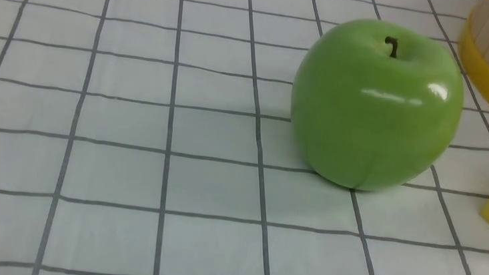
Suppose the image is mirrored so that its left and right trade places. Is the green apple then on the right or left side? Left.
Someone sees this photo reflected in a mirror. Which half, right or left, should they look at to find the green apple? Left.
